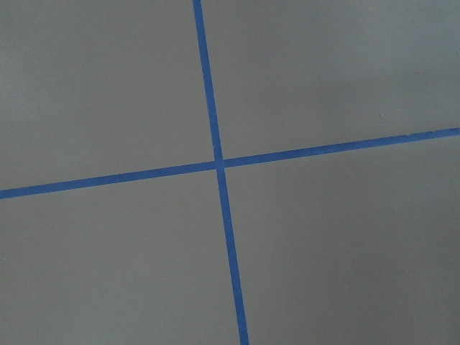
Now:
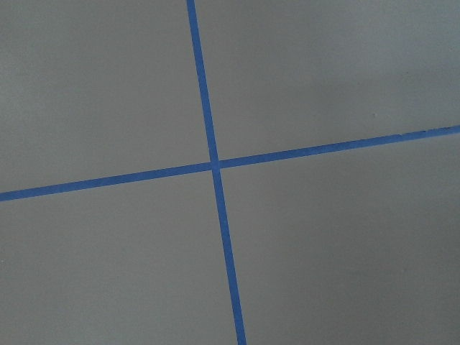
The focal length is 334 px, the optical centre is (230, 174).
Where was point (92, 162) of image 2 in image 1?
[95, 160]
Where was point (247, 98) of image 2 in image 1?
[252, 97]
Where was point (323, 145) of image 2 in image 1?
[329, 145]
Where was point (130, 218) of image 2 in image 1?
[133, 216]
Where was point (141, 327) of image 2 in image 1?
[144, 326]
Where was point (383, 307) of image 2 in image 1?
[387, 308]
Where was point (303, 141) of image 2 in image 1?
[308, 140]
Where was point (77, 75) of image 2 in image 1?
[81, 72]
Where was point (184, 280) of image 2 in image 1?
[187, 280]
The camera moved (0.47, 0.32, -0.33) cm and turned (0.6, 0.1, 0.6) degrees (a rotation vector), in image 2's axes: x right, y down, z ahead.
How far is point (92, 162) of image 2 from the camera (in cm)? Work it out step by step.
Same point in image 1: (95, 160)
Lens distortion: small
Corrected for the turn = (95, 160) rotated by (-0.6, -0.1, -0.6) degrees = (94, 165)
Parallax in y = 165 − 162 = 3 px, too small to triangulate
Estimated depth ≈ 39.4 cm
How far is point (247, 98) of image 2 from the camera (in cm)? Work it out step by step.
Same point in image 1: (252, 97)
Lens distortion: small
Corrected for the turn = (252, 97) rotated by (-0.6, -0.1, -0.6) degrees = (251, 100)
Parallax in x = 251 − 247 = 4 px, too small to triangulate
Estimated depth ≈ 40.8 cm
